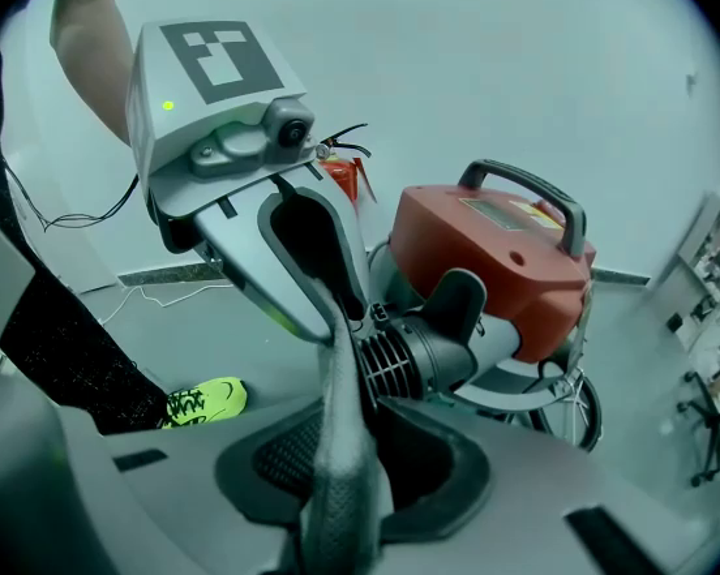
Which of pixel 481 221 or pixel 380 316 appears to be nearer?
pixel 481 221

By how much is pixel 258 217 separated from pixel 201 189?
0.106 feet

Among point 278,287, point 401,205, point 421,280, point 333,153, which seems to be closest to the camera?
point 278,287

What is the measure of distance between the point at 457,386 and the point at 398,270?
116 millimetres

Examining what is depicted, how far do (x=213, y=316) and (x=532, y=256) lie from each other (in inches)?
31.91

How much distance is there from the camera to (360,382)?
0.346 feet

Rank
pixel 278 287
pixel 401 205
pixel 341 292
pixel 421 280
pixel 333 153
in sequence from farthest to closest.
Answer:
1. pixel 333 153
2. pixel 401 205
3. pixel 421 280
4. pixel 341 292
5. pixel 278 287

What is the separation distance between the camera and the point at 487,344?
11.4 centimetres

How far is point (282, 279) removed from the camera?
3.71 inches

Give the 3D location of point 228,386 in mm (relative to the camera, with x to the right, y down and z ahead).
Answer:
(-319, 237, 387)

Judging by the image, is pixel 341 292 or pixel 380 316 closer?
pixel 341 292

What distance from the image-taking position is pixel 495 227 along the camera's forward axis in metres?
0.129

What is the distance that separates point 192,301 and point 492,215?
3.076 ft

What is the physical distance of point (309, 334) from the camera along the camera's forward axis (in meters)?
0.100

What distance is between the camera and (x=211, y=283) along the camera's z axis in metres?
0.713

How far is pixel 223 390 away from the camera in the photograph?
0.377 meters

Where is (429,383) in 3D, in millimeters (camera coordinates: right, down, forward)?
(43, 59, 108)

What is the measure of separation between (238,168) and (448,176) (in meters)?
0.580

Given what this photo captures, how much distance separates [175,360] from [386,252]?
2.384 feet

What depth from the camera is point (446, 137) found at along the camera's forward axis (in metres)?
0.427

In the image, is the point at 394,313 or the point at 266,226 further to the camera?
the point at 394,313

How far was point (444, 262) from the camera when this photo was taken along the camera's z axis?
13.2cm

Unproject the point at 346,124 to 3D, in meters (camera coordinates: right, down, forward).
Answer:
(-0.032, -0.408, 0.415)
